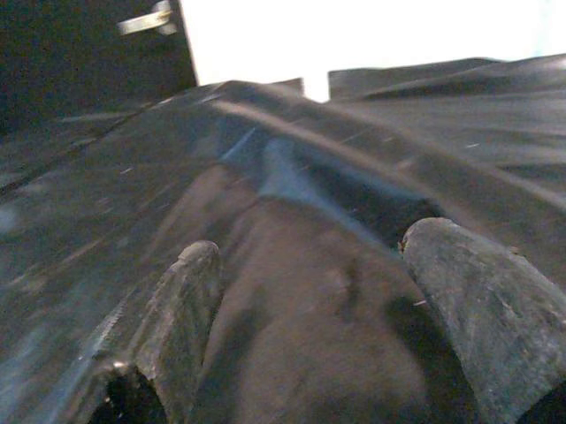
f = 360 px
Now find how far the surface at (192, 354) is from the surface at (489, 357).
Answer:
6.0 centimeters
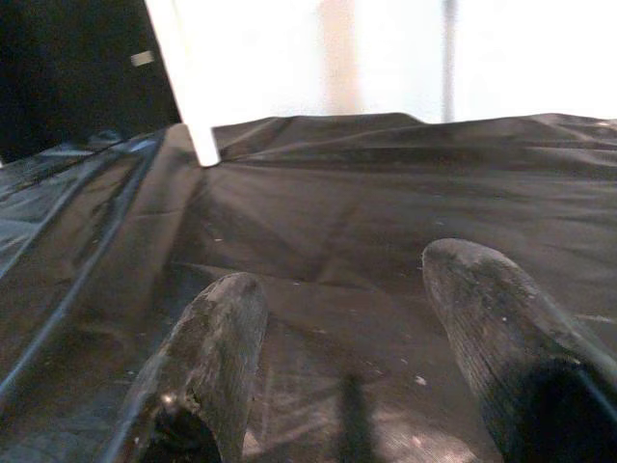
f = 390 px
Now find how far the surface at (582, 367) is from the surface at (232, 293).
Answer:
6.1 centimeters
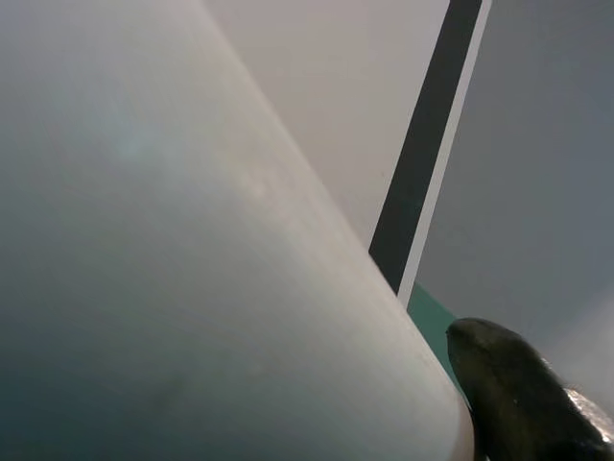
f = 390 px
Now find how far the surface at (317, 332) is from the surface at (259, 262).
Answer:
1.6 centimeters
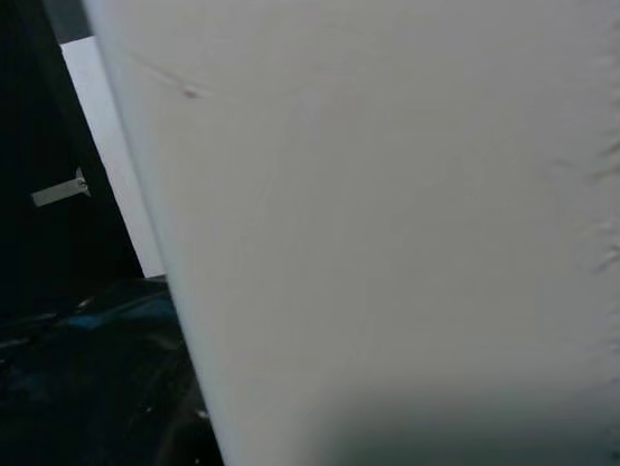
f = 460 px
Now find how far the surface at (213, 432) is from the surface at (266, 258).
Answer:
2.7 centimeters
